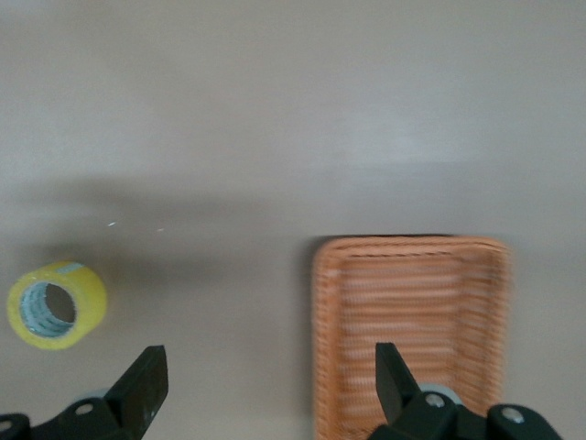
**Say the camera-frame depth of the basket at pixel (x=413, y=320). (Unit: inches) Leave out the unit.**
20.1

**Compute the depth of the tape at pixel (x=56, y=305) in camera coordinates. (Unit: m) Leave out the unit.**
0.516

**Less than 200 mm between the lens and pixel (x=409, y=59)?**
no

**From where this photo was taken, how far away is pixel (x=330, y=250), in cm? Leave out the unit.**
44.7

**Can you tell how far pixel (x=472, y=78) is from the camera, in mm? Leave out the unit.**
472

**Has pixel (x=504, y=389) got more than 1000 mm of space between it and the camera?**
no

